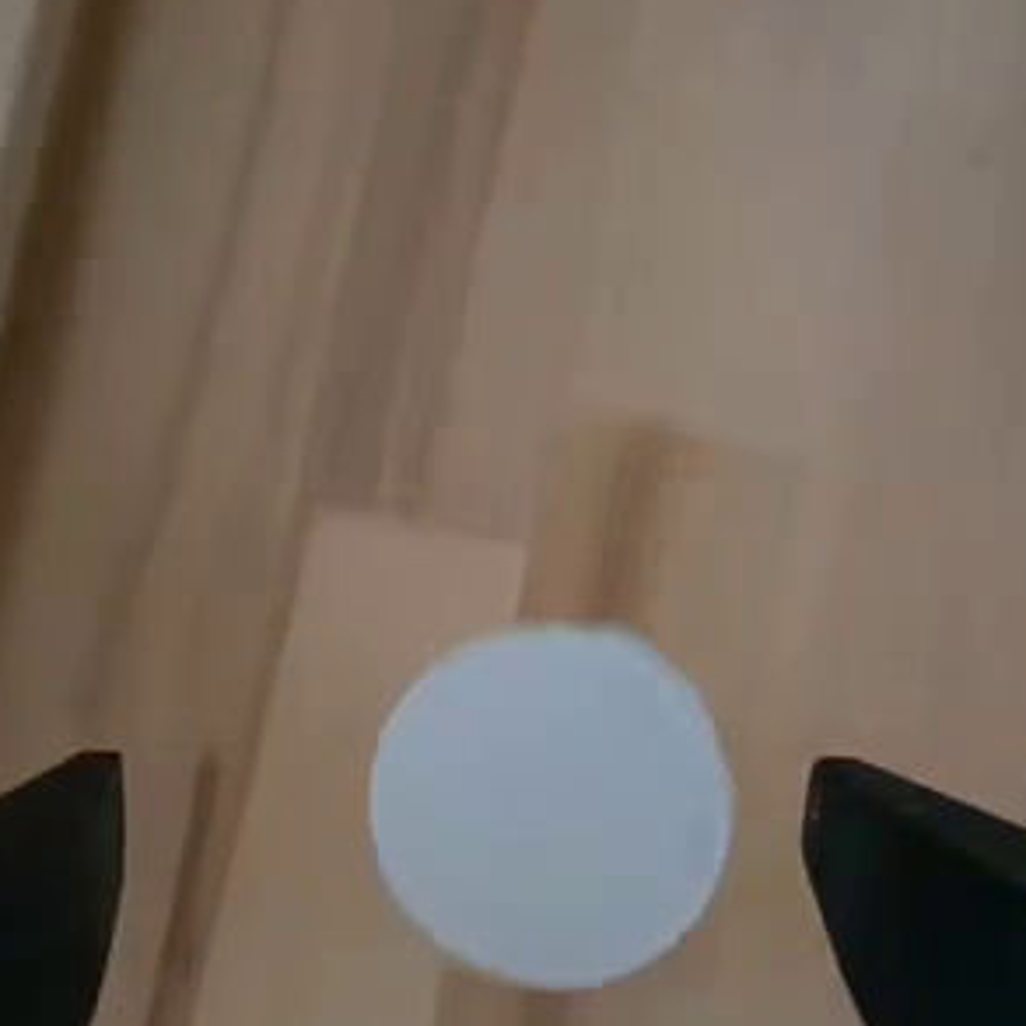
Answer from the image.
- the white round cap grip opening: 4 cm
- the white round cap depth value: 14 cm
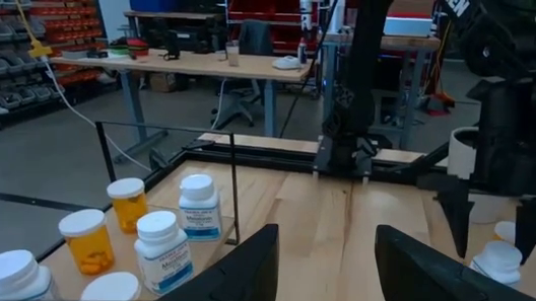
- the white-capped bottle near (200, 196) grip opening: 5 cm
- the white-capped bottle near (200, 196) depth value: 41 cm
